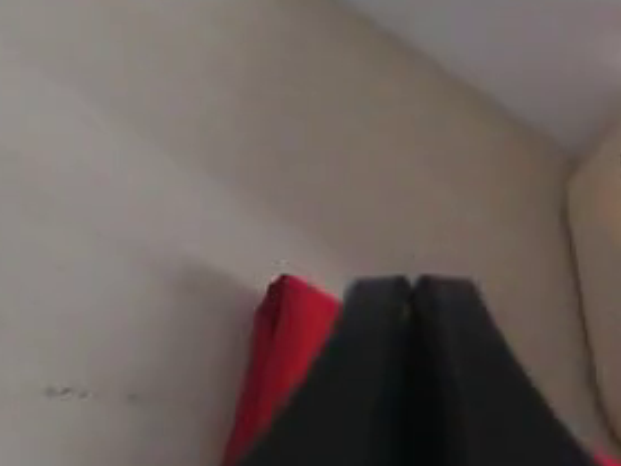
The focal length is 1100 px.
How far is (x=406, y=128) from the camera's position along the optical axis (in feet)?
2.011

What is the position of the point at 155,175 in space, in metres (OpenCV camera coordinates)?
(-0.065, -0.025, 0.476)

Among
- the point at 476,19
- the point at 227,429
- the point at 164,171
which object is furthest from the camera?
the point at 476,19

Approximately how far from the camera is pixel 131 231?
0.448 meters

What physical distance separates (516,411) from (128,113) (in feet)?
1.379

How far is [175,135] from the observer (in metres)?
0.501

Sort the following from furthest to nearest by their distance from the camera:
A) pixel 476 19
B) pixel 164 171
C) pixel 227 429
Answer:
pixel 476 19, pixel 164 171, pixel 227 429

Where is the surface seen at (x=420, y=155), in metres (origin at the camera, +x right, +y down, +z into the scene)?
(0.060, -0.042, 0.603)

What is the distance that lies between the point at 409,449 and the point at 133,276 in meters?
0.343

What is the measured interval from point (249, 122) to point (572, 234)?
20.8 centimetres

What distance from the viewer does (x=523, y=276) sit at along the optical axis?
581 millimetres

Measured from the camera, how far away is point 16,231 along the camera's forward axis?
417 millimetres

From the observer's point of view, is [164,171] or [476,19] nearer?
[164,171]

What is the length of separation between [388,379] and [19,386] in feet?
0.994

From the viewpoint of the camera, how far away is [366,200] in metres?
0.548

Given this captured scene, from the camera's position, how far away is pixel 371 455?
0.276 ft

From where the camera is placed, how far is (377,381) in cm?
9.4

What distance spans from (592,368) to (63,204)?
0.904 ft

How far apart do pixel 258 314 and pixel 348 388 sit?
361 millimetres

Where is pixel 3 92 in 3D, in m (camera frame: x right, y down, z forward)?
(-0.124, -0.058, 0.459)

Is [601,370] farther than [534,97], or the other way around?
[534,97]

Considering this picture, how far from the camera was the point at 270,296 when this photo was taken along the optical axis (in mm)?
455

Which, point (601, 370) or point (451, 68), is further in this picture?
point (451, 68)
